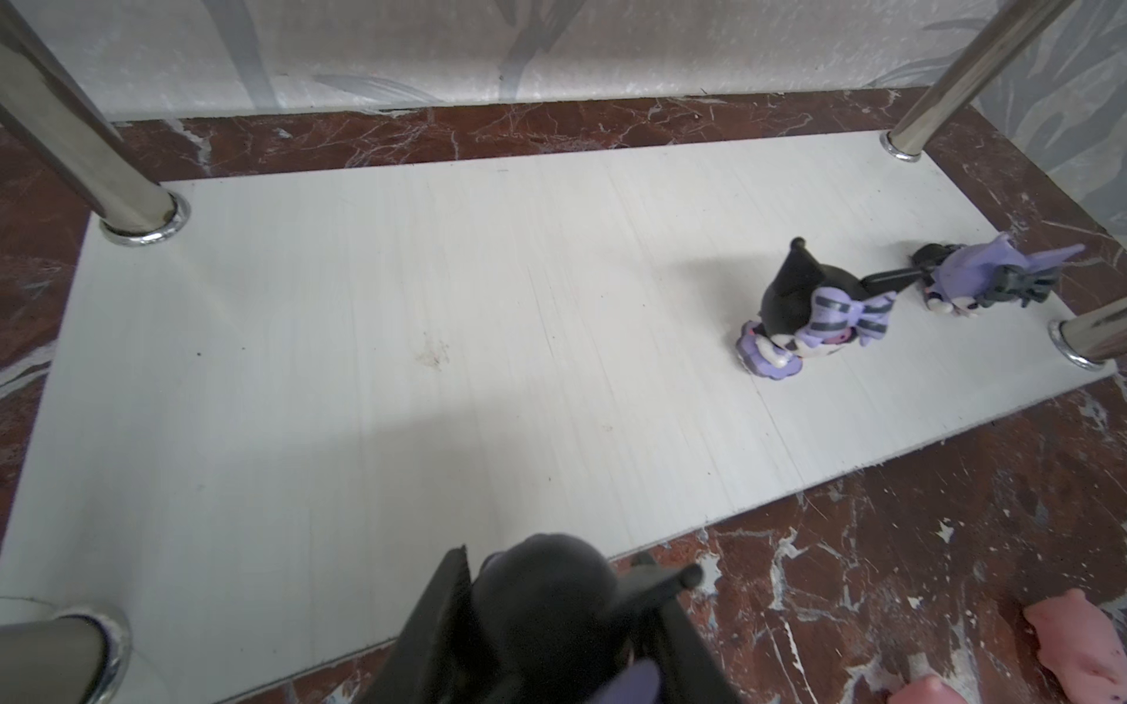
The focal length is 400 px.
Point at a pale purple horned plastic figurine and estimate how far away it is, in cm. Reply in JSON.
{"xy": [976, 277], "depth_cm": 19.7}
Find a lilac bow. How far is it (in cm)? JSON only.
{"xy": [839, 314], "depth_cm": 13.8}
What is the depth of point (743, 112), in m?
0.401
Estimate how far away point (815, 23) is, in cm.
41.7
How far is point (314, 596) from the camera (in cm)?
12.5
